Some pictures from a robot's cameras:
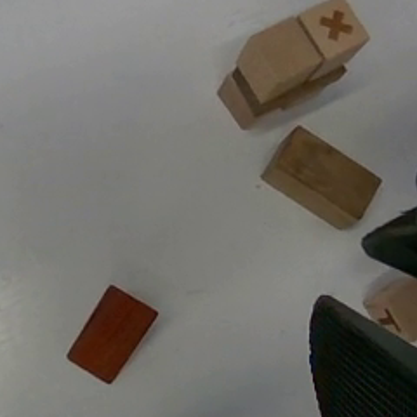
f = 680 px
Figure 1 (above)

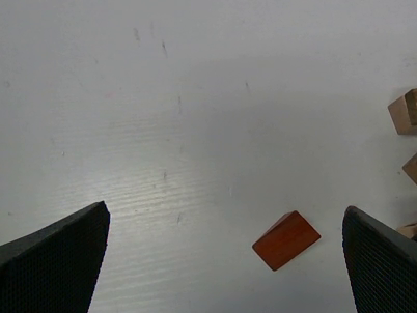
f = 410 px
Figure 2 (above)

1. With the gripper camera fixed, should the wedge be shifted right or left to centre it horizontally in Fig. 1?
right
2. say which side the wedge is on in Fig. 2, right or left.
right
